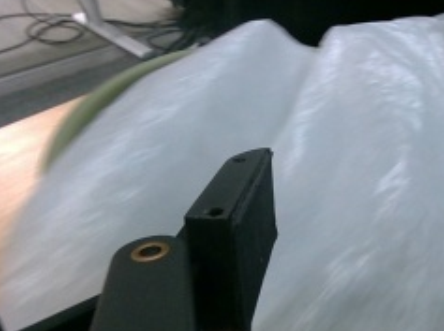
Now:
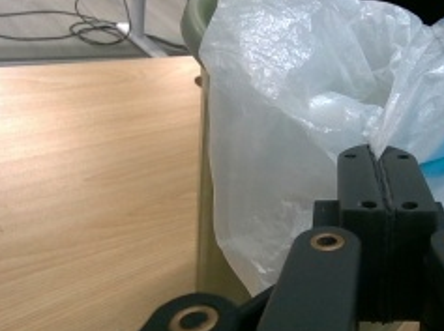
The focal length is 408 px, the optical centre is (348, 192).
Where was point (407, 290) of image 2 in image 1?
on the gripper
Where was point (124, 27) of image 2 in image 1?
[81, 17]
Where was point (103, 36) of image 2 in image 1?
[63, 33]
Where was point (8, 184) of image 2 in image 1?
out of view
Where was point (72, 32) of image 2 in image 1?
[30, 36]
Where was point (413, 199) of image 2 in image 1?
on the gripper
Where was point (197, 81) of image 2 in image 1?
hidden
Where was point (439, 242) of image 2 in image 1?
on the gripper
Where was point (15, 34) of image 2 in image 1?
out of view
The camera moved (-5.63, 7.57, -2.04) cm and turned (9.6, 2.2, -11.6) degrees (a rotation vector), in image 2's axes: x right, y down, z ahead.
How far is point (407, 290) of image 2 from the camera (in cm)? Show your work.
Same point in image 1: it moves with the camera, so can't triangulate
Depth ≈ 9.1 cm
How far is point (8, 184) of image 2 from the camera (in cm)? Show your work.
Same point in image 1: out of view, so can't triangulate
Depth ≈ 31.8 cm
